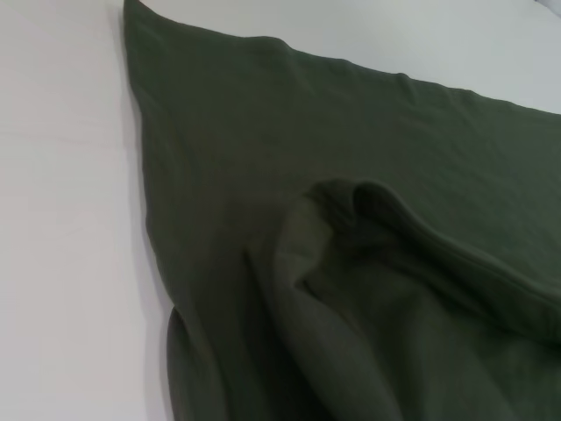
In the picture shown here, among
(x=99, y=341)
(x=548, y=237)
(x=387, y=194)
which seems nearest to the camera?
(x=99, y=341)

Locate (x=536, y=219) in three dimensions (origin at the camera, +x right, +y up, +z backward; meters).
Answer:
(0.204, -0.004, -0.420)

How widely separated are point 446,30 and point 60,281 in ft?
2.000

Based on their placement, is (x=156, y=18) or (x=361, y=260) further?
(x=156, y=18)

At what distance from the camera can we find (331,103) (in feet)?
1.423

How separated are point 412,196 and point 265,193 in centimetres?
11.7

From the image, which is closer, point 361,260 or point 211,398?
point 211,398

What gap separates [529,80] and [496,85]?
0.087 meters

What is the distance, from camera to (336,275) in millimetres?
308

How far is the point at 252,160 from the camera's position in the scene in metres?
0.342

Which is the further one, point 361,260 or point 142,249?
point 361,260

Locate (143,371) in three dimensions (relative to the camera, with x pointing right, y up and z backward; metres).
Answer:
(-0.053, -0.063, -0.216)

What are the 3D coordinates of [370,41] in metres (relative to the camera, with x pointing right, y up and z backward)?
(0.101, 0.182, -0.565)

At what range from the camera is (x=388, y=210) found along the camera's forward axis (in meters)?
0.326

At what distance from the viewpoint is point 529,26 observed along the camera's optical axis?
2.781ft

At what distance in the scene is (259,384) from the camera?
0.769ft

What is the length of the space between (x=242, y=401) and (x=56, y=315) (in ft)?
0.277

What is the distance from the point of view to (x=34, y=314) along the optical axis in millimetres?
216

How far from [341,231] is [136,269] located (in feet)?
0.430

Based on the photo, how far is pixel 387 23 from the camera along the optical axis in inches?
24.57

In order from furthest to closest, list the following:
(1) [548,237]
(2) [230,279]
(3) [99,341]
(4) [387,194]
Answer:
(1) [548,237], (4) [387,194], (2) [230,279], (3) [99,341]

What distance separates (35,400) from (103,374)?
25 mm

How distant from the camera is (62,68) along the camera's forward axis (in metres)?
0.339
